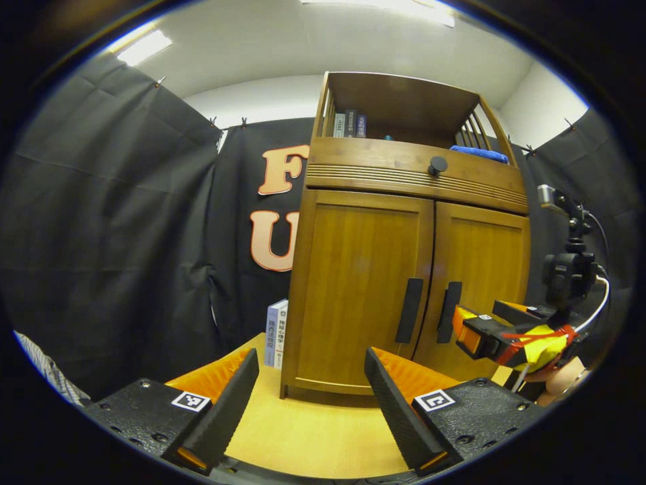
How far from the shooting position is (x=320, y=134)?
0.51m

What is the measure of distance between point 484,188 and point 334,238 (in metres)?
0.37

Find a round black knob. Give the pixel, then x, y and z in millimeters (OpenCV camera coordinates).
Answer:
(437, 164), at (230, -179, 364)

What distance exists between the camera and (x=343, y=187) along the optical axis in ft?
1.39

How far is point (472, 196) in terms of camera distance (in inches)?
14.74

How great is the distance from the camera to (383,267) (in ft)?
1.31

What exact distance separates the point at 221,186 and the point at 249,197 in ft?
0.63

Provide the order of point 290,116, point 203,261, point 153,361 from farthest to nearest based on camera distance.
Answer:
point 290,116 → point 203,261 → point 153,361

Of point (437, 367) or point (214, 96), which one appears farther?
point (214, 96)

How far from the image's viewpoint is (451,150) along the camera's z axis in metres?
0.40

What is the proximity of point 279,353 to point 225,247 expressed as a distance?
2.302 ft

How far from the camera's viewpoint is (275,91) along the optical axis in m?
1.21

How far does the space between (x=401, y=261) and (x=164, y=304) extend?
952mm

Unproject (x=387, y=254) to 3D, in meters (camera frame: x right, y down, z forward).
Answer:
(0.125, 0.027, 0.401)

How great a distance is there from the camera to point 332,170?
43.4 cm

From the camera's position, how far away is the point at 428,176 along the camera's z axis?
15.71 inches

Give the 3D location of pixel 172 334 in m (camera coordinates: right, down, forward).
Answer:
(-0.694, 0.483, 0.734)

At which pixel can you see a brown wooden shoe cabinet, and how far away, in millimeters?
[369,270], 403 millimeters

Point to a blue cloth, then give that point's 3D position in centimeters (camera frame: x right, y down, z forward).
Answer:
(479, 153), at (40.7, -26.2, 40.2)

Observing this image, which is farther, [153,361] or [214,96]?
[214,96]
